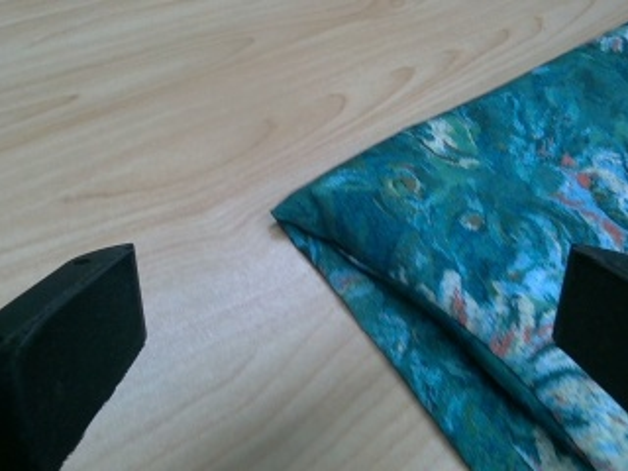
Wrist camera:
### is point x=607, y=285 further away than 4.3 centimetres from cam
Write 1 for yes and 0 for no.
1

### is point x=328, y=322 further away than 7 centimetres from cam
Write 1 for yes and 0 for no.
1

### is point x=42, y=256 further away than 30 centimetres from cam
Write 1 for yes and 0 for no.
0

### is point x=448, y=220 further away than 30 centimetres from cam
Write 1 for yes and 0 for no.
0

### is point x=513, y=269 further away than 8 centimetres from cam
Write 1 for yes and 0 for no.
1

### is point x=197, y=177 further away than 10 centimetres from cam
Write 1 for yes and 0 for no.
1

